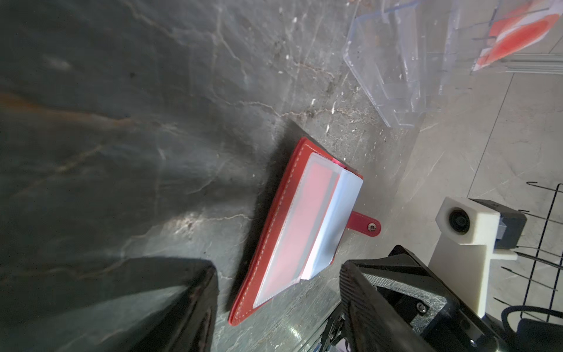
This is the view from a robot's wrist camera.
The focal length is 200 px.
Q: Does the surface at 246,135 appear deeper in the image than the surface at 220,321?
A: no
Q: how far away is the surface at 279,195 from the camera in this shot
Measure in cm.
A: 10.3
Q: What's the depth of the surface at 412,298 in this frame? Measure in cm.
A: 17.0
Q: Less than 5.4 cm between the lens and the surface at 212,101?
A: no
Q: Q: distance between the surface at 220,321 and the surface at 279,195? Measure in cm.
A: 7.4
Q: At what distance from the camera does the surface at 231,35 appear? Measure in cm.
A: 6.8
